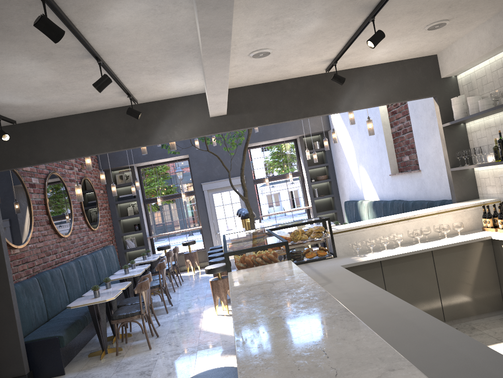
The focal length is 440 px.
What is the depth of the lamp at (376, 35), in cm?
361.2
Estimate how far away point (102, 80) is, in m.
3.405
